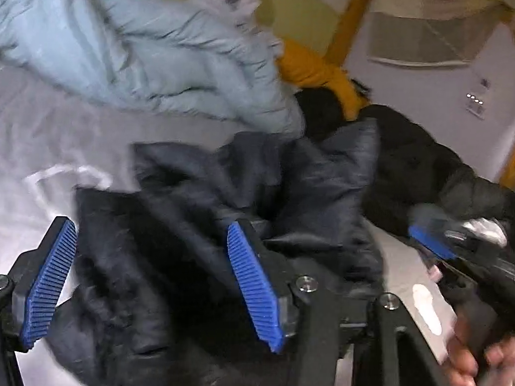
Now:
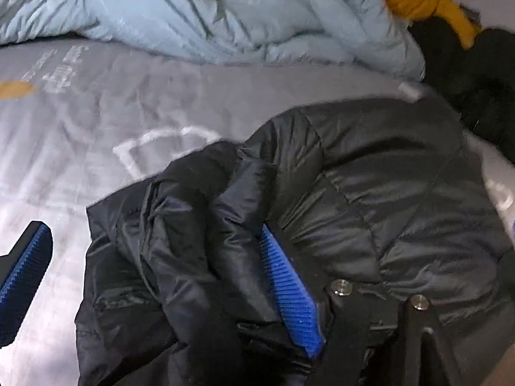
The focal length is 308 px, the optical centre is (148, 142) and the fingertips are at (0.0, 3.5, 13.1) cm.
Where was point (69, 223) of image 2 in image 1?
out of view
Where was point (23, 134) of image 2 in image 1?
out of view
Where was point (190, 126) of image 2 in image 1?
[87, 165]
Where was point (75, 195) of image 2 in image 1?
out of view
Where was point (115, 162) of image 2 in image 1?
[26, 191]
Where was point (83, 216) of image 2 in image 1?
[6, 237]
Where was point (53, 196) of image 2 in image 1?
out of view
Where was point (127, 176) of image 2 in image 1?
[36, 205]
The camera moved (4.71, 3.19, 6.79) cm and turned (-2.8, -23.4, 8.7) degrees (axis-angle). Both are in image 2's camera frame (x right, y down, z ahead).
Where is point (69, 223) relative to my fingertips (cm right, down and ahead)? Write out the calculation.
In image 1: out of view, so can't triangulate
Depth by eye ≈ 23.3 cm
Right of the camera ≈ -6.3 cm
Down from the camera ≈ 6.5 cm
Offset = (right, down, depth) - fingertips = (-6.3, 6.5, 23.3) - (0.0, 3.5, 13.1) = (-6.3, 3.0, 10.2) cm
Is that point where the fingertips would close? no
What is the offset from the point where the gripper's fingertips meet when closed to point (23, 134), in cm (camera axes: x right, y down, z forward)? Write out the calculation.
In image 1: out of view, so can't triangulate
Depth by eye ≈ 33.6 cm
Right of the camera ≈ -14.5 cm
Down from the camera ≈ -0.9 cm
Offset = (right, down, depth) - fingertips = (-14.5, -0.9, 33.6) - (0.0, 3.5, 13.1) = (-14.5, -4.4, 20.5) cm
Is that point where the fingertips would close? no
